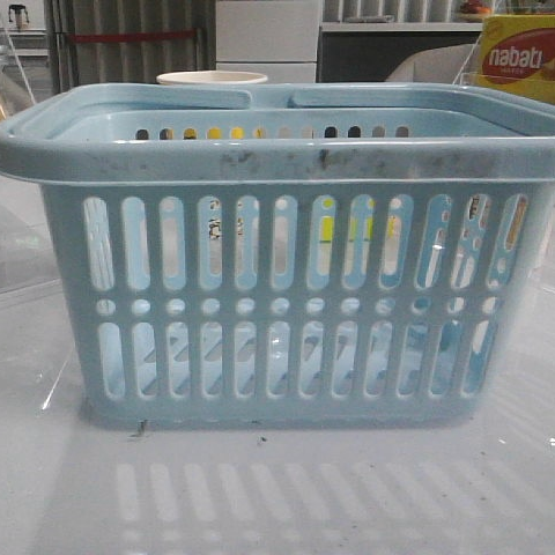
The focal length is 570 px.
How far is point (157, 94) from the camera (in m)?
0.455
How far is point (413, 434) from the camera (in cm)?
35.1
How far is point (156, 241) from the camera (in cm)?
29.2
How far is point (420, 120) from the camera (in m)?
0.456
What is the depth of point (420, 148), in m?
0.254
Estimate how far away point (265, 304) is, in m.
0.310
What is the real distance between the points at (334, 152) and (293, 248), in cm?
6.0
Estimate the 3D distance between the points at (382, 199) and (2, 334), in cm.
32.5
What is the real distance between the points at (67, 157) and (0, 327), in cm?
26.6
